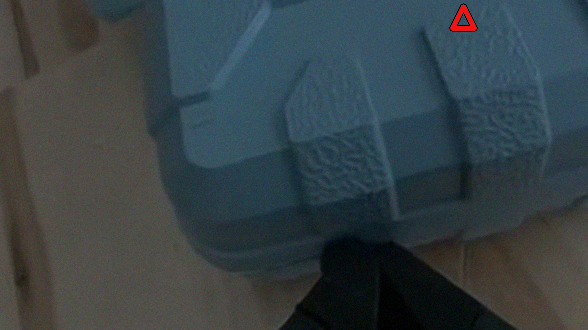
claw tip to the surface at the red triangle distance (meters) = 0.049
